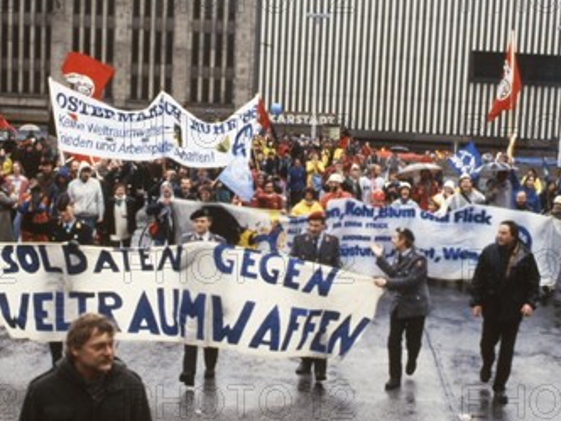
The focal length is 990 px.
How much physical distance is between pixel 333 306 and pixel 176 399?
5.50ft

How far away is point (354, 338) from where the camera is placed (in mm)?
9233

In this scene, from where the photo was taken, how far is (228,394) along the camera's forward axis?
903cm

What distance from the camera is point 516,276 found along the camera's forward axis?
9.24 metres

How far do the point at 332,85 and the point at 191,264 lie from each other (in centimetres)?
6321

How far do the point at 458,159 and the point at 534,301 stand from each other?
13732 mm

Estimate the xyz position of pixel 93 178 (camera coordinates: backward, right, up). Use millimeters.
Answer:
(-14836, -2805, 483)

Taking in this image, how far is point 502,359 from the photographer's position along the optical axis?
9.31 m

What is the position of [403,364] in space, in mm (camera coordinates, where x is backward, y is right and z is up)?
(-10432, 1297, -1628)

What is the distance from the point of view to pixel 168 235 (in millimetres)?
12819

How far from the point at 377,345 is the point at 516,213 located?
15.8 feet

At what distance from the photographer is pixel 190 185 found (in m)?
16.8

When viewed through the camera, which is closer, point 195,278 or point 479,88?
point 195,278

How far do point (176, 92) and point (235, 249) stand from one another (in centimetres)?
6529

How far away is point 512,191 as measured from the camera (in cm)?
1764

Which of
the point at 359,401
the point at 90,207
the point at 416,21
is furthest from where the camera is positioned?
the point at 416,21

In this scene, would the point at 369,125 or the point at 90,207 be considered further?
the point at 369,125

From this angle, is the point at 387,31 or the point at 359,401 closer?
the point at 359,401

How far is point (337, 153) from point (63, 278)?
84.1ft

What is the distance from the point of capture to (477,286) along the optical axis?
9455 mm

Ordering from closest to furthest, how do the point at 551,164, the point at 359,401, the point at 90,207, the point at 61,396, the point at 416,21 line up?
the point at 61,396
the point at 359,401
the point at 90,207
the point at 551,164
the point at 416,21

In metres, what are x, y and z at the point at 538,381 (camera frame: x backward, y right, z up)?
(-10.02, 2.62, -1.74)

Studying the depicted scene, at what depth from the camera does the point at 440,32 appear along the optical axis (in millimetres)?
70985
